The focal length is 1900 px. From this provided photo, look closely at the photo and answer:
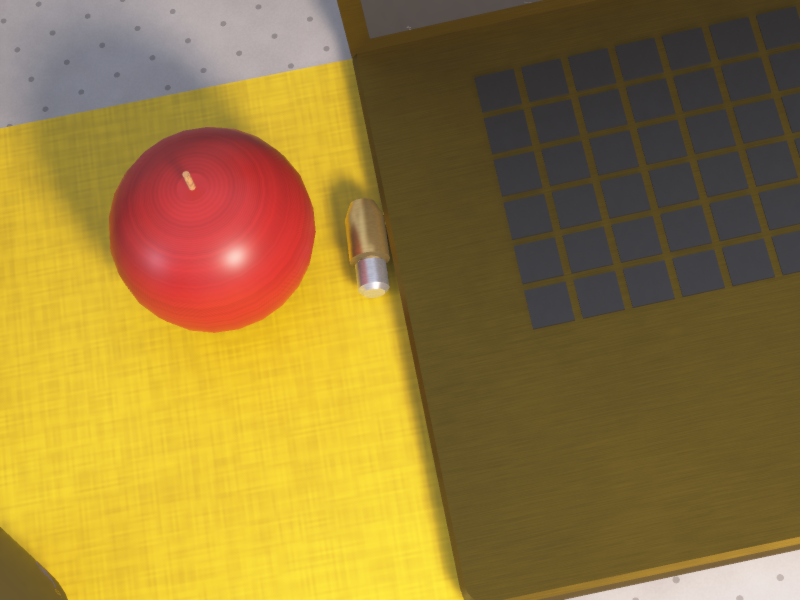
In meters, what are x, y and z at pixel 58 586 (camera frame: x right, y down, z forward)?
(-0.124, 0.104, 0.689)

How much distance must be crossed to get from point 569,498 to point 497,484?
2.7cm

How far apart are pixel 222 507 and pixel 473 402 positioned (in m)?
0.10

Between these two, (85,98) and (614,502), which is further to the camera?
(85,98)

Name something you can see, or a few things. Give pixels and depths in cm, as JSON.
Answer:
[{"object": "plug", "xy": [368, 247], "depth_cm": 72.8}]

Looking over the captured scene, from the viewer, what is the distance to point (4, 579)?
61.6cm

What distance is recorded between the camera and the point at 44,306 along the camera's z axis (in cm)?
75.1

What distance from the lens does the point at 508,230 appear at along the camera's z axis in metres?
0.73

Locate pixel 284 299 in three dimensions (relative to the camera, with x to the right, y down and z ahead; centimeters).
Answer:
(-4.3, 0.0, 71.0)

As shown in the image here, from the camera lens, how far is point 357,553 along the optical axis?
2.285ft

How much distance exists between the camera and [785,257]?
709 mm

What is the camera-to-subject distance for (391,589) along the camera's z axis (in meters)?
0.69

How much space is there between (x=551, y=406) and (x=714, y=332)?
66 mm

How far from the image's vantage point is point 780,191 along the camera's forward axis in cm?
72.0

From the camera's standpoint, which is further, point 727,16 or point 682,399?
point 727,16

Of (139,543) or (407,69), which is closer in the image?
(139,543)

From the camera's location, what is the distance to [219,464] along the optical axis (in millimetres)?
716

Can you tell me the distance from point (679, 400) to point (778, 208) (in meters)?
0.09
